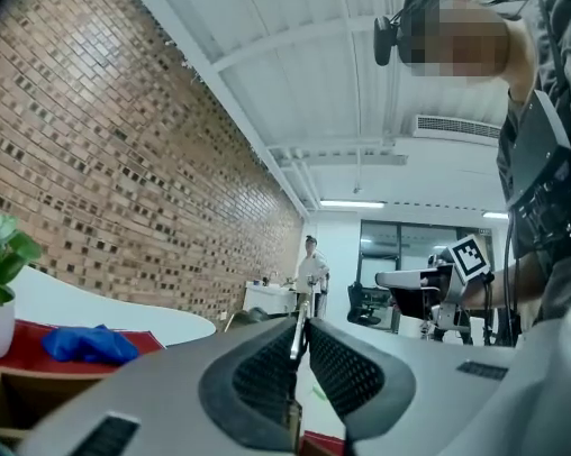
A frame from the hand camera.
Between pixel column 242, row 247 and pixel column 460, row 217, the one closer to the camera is pixel column 242, row 247.
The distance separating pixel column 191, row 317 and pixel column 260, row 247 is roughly 5.6 ft.
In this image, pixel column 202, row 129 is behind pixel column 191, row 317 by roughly 0.8 ft.
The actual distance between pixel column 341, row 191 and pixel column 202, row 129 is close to 11.7 ft.
